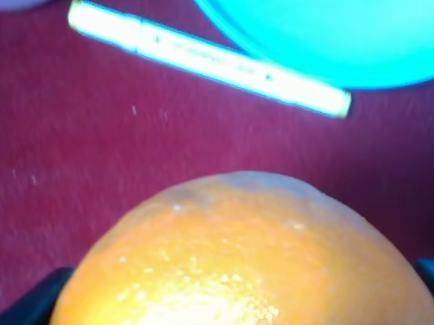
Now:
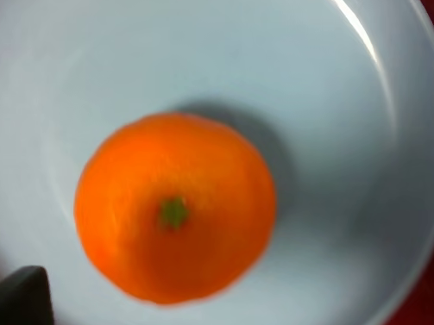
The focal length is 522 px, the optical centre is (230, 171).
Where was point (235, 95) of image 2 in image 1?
out of view
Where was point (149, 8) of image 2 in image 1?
out of view
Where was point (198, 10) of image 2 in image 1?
out of view
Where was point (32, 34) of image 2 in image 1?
out of view
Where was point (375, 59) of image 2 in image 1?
out of view
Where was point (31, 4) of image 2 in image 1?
out of view
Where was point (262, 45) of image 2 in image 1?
out of view
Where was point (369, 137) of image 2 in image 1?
out of view
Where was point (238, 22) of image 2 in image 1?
out of view
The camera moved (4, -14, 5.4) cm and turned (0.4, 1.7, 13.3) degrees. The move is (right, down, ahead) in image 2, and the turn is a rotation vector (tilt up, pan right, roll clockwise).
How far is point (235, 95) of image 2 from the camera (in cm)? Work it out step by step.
In image 1: out of view, so can't triangulate
Depth ≈ 23.3 cm
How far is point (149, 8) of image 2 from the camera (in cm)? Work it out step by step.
In image 1: out of view, so can't triangulate
Depth ≈ 22.9 cm
